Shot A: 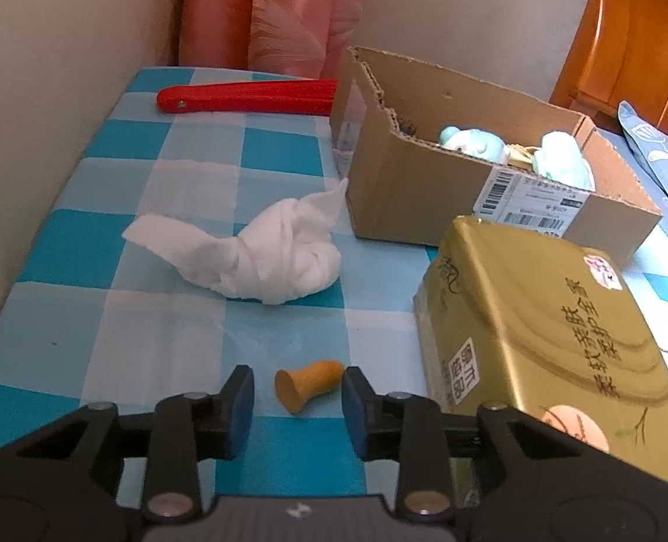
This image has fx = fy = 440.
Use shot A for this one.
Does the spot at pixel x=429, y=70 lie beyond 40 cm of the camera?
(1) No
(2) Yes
(1)
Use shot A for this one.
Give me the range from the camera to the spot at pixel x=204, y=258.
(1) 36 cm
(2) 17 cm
(2)
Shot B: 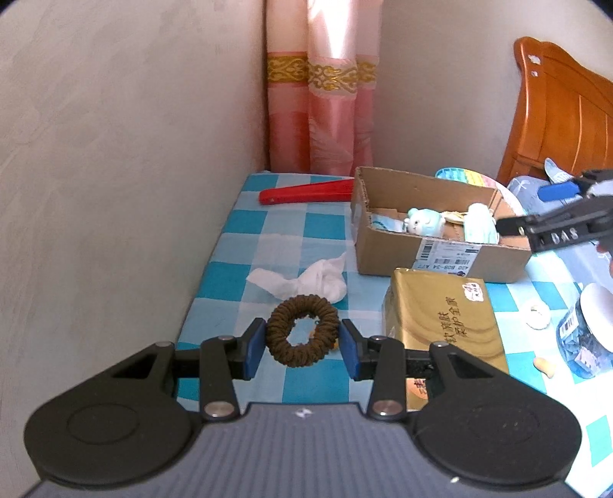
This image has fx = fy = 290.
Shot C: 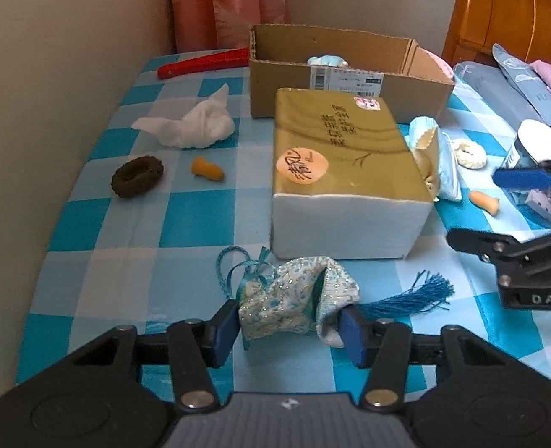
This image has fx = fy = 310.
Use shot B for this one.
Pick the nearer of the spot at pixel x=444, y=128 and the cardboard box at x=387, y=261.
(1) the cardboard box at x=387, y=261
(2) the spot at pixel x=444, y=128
(1)
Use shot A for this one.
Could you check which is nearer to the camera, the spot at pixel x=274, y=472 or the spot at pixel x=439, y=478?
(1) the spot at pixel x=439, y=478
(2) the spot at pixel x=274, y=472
(1)
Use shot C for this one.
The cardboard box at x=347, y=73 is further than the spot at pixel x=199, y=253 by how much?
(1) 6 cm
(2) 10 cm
(1)
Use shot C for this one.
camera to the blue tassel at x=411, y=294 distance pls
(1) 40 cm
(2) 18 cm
(2)
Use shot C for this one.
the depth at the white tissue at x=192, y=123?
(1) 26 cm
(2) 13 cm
(1)
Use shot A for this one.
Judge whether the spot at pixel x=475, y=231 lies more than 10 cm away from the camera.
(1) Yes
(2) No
(1)
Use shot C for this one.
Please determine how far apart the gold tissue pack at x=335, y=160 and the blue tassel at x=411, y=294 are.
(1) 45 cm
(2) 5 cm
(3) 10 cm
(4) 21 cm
(3)
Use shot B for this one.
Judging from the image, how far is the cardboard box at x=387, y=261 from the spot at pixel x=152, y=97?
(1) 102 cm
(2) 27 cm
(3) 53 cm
(2)
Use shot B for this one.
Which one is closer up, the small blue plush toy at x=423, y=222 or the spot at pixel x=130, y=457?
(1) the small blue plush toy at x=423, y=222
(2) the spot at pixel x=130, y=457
(2)
